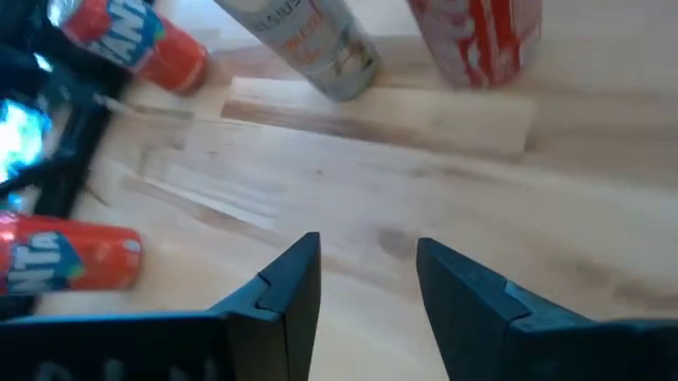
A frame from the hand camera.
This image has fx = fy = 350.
(1) To center the red Fanta can at pixel (61, 255) on the gripper's axis, what sideways and vertical motion is required? Tell me briefly.
Solution: 25.0 cm left and 9.7 cm down, roughly.
(2) What two moves in the plane at right angles to the fingers would put the TCP in line with the Tropical Vibe can at pixel (307, 28)? Answer in a sentence.
Solution: You'd go 3.3 cm left and 7.4 cm up.
(3) What distance along the pointing axis separates the jaws from the red Fanta can at pixel (61, 255)? Tell me briefly.
Solution: About 15.3 cm.
